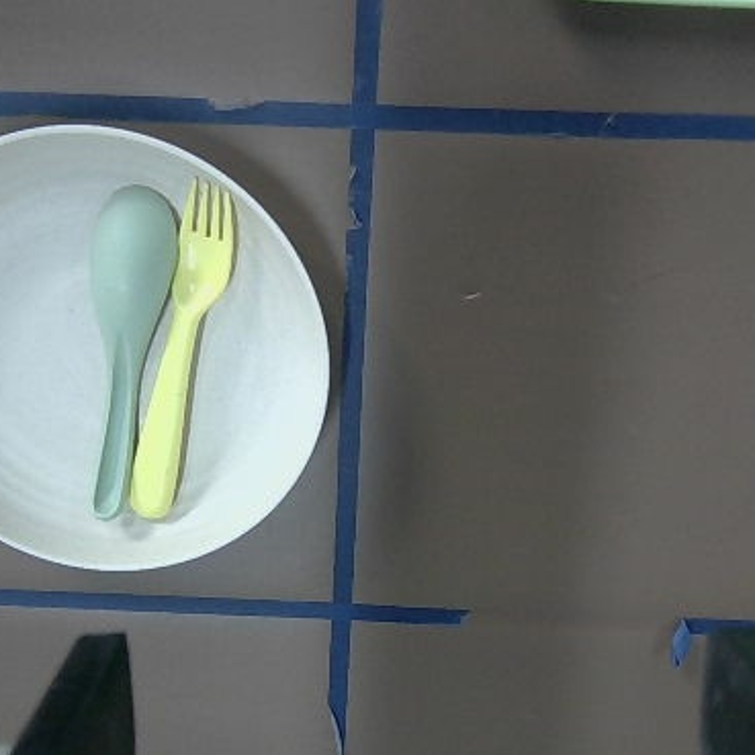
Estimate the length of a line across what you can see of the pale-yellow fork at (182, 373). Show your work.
Physical size: about 15.4 cm
Edge pixels: (153, 521), (219, 187)
Apparent size = sqrt((219 - 153)^2 + (521 - 187)^2) = 340 px
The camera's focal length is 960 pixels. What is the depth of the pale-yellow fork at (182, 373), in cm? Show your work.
Distance from the camera = focal length * physical size / apparent size = 960 * 15.4 / 340 = 43.5 cm
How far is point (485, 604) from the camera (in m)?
0.472
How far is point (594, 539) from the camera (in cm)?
45.7
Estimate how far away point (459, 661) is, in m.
0.484
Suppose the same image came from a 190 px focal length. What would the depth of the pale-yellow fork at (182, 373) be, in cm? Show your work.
Distance from the camera = focal length * physical size / apparent size = 190 * 15.4 / 340 = 8.6 cm
